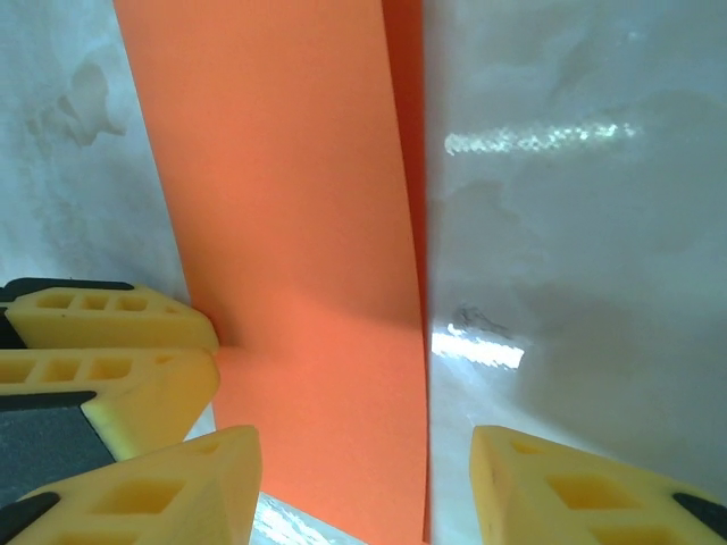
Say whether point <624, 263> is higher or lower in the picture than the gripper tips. higher
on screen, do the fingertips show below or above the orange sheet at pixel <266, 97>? below
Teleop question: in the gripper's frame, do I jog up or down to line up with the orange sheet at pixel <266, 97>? up
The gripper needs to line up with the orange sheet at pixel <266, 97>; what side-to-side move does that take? left: 25 mm
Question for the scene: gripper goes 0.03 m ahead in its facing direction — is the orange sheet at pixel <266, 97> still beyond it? yes
